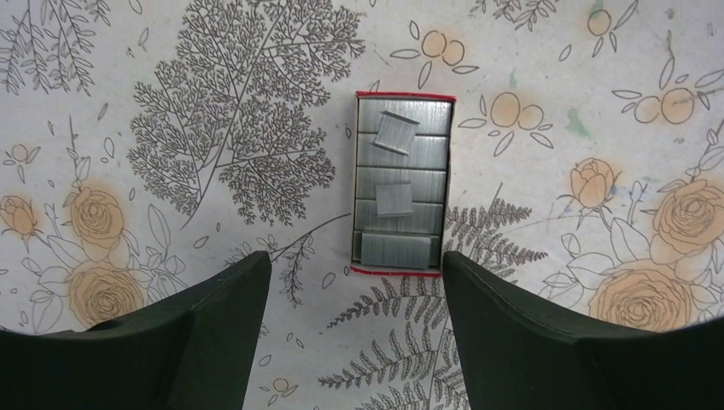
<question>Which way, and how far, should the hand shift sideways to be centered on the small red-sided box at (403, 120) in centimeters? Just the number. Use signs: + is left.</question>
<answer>-1.7</answer>
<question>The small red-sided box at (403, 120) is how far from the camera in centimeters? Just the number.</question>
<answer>14.1</answer>
